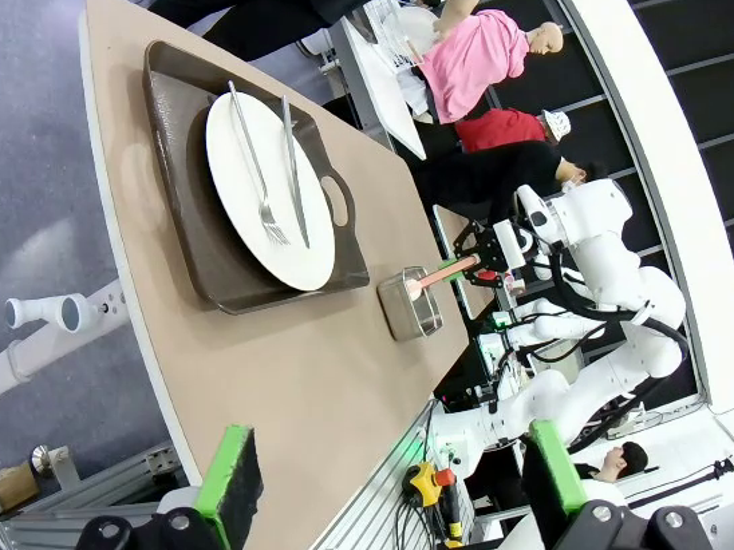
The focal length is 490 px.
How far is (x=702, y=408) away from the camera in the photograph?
14.007 feet

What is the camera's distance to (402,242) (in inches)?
42.17

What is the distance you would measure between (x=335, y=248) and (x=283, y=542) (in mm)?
425

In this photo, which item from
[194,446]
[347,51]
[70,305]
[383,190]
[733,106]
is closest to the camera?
[194,446]

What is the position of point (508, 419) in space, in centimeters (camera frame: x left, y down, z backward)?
(-36.9, 37.7, -119.8)

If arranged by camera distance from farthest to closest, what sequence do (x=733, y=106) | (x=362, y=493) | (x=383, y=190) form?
(x=733, y=106) → (x=383, y=190) → (x=362, y=493)

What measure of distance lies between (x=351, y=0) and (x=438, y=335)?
920 millimetres

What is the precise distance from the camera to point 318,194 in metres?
0.678

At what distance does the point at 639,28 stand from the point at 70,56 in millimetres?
4715

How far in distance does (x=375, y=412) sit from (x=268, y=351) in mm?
236

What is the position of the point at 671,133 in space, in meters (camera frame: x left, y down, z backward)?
(-2.924, -1.418, -3.935)

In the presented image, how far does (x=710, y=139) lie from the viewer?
378.0 centimetres

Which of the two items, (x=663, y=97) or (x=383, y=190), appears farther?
(x=663, y=97)

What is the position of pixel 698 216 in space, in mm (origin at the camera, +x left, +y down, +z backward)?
(-3244, -623, -3992)

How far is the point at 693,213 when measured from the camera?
4007 mm

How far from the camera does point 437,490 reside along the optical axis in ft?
3.271

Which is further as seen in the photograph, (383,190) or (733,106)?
(733,106)

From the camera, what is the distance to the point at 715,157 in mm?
3806

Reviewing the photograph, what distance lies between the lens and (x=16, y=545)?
660mm

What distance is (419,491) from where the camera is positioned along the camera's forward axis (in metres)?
0.979

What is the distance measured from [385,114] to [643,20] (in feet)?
13.007

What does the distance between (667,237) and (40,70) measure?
5.060 meters

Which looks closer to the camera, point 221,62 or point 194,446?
point 194,446
